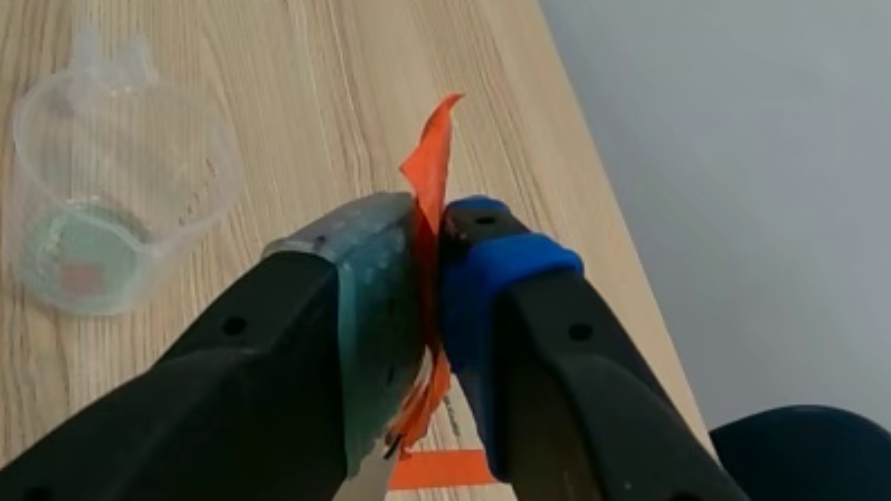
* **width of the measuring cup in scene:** 10.8 centimeters.
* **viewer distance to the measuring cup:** 43.2 centimeters.
